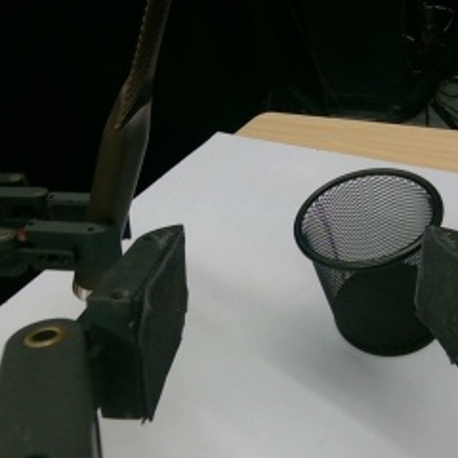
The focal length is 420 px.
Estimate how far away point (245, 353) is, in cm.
32.7
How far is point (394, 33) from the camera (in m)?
1.424
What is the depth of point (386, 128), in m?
0.533
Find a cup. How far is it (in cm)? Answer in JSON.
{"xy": [363, 218], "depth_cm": 30.7}
